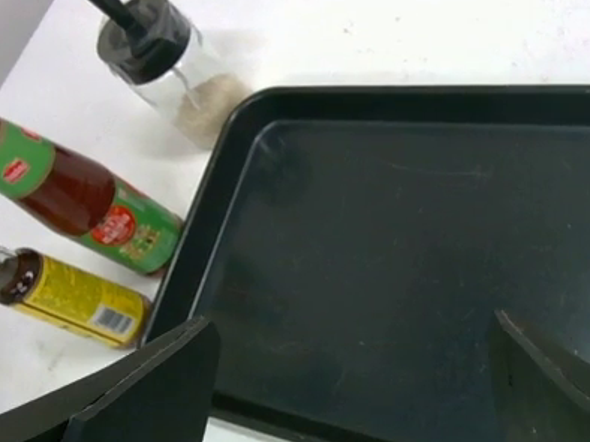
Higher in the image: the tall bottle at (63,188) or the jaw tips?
The tall bottle at (63,188) is higher in the image.

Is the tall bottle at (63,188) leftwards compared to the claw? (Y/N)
Y

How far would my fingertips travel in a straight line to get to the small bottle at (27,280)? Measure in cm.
The small bottle at (27,280) is located 27.4 cm from the end effector's fingertips.

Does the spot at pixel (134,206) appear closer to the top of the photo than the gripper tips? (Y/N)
Y.

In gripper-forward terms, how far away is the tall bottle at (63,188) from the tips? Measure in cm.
Ignoring sideways offset, the tall bottle at (63,188) is ahead of the fingertips along the gripper's pointing direction by 17.6 cm.

